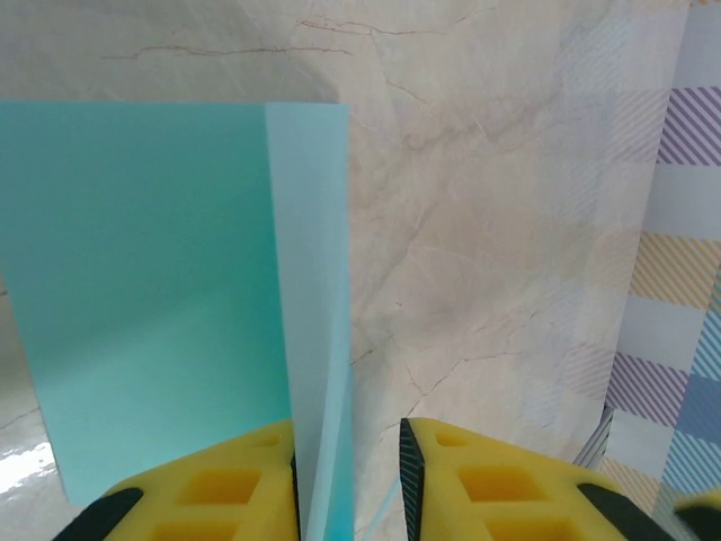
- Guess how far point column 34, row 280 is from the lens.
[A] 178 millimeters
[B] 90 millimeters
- B
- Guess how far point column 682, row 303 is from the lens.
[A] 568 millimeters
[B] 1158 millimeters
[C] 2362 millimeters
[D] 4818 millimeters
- A
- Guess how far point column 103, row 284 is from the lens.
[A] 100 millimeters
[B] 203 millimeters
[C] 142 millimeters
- A
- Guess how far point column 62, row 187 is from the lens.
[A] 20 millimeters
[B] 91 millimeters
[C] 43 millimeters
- B
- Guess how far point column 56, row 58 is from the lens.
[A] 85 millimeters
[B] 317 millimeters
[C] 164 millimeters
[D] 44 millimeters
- A
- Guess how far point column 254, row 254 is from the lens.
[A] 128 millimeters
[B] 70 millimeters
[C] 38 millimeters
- A
